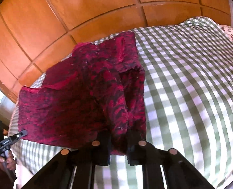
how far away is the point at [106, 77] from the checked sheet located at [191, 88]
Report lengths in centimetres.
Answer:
around 14.9 centimetres
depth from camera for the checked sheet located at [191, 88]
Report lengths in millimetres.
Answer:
around 150 millimetres
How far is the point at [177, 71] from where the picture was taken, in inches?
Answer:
around 7.3 inches
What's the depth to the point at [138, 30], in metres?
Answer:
around 0.382 metres
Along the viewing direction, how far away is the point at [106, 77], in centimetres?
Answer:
around 12.0 centimetres
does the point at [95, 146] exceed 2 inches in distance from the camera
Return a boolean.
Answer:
true
